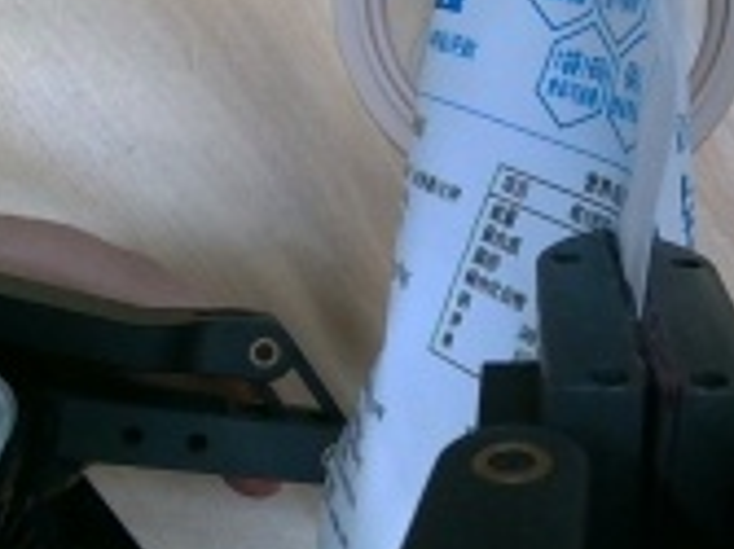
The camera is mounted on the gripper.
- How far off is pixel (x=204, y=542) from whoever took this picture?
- about 0.277 m
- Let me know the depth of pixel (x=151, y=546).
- about 0.279 m
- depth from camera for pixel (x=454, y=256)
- about 0.150 m
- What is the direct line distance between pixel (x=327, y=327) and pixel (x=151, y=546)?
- about 0.078 m
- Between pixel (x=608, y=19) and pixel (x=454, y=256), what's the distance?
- about 0.044 m
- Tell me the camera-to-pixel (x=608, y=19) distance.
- about 0.126 m
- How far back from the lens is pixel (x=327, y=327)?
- about 0.273 m
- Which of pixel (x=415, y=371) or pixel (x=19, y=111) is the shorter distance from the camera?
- pixel (x=415, y=371)
